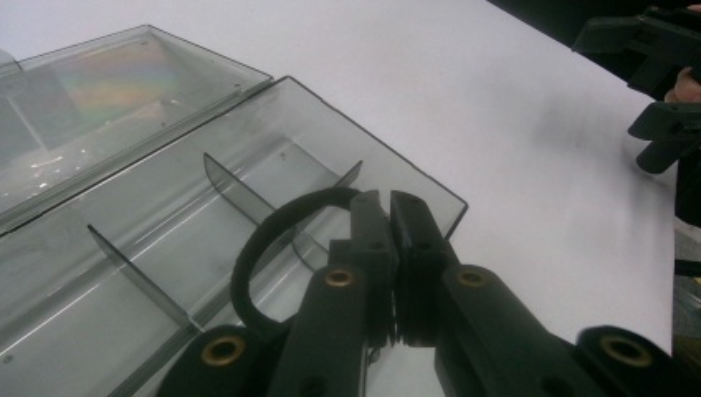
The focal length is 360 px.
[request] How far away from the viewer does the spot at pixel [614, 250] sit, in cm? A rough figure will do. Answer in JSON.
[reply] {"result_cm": 26}
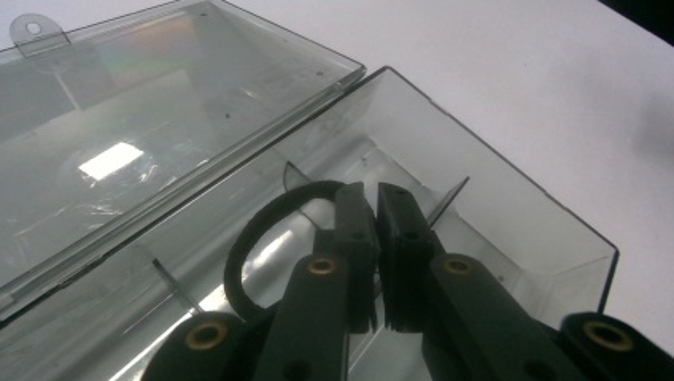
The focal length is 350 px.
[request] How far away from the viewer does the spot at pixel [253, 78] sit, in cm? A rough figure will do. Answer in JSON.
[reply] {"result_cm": 19}
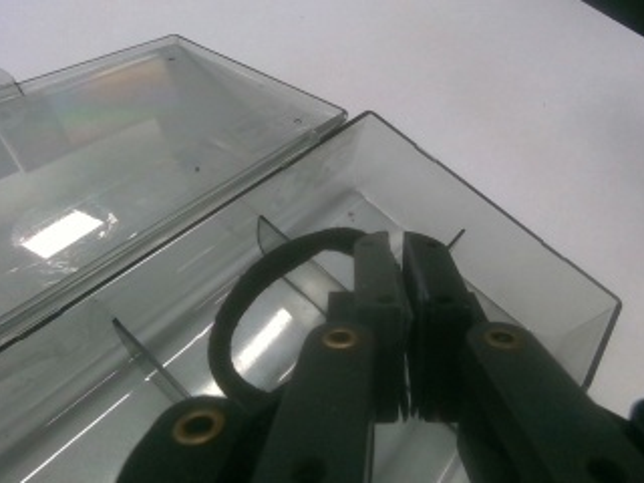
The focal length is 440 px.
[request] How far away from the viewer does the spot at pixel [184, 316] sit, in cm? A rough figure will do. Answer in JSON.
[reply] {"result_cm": 16}
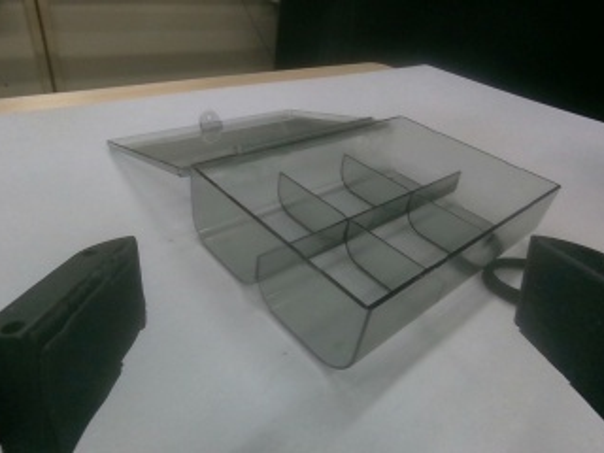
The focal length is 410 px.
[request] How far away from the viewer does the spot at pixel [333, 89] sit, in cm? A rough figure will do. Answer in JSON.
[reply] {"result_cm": 50}
